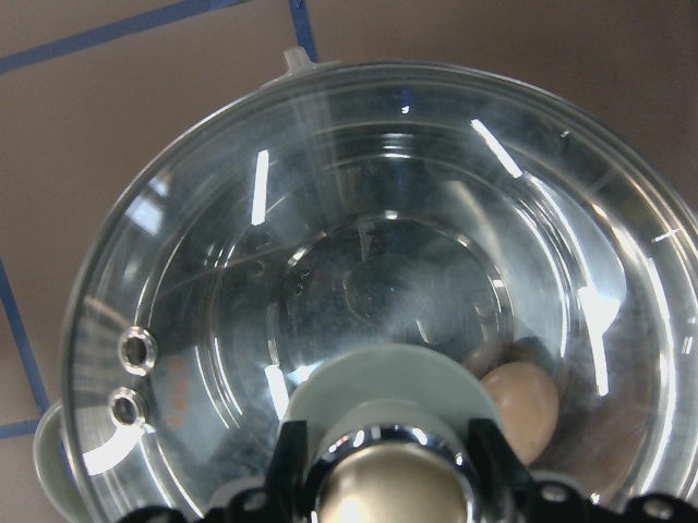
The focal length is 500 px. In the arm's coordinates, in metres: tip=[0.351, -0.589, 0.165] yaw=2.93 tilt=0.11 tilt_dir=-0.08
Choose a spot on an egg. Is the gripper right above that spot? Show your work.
Egg: at (521, 391)
Where the gripper would land: (389, 447)
Gap right in the image ≈ 0.057 m
Gap up in the image ≈ -0.006 m, after correcting for the viewing angle (in raw pixels, the point is above the landing spot)
Image right, in the arm's axes = (cos(yaw), sin(yaw)) = (cos(2.93), sin(2.93)) = (-0.978, 0.210)
Image up, in the arm's axes = (-sin(yaw), cos(yaw)) = (-0.210, -0.978)
Move = gap right × image right + gap up × image up = 0.057 × (-0.978, 0.210) + (-0.006) × (-0.210, -0.978) = (-0.054, 0.018) m
Goal = tip + move = (0.351, -0.589) + (-0.054, 0.018) = (0.297, -0.571) m
Length of the move = √((-0.054)² + 0.018²) = 0.057 m
Lined up (within 0.02 m)? 0.057 ≥ 0.02, so no
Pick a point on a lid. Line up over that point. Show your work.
Lid: at (333, 253)
Where the gripper would land: (389, 447)
Gap right in the image ≈ -0.027 m
Gap up in the image ≈ 0.056 m
Image right, in the arm's axes = (cos(yaw), sin(yaw)) = (cos(2.93), sin(2.93)) = (-0.978, 0.210)
Image up, in the arm's axes = (-sin(yaw), cos(yaw)) = (-0.210, -0.978)
Move = gap right × image right + gap up × image up = -0.027 × (-0.978, 0.210) + 0.056 × (-0.210, -0.978) = (0.015, -0.060) m
Goal = tip + move = (0.351, -0.589) + (0.015, -0.060) = (0.366, -0.649) m
Length of the move = √(0.015² + (-0.060)²) = 0.062 m
Lined up before the move (within 0.02 m)? 0.062 ≥ 0.02, so no
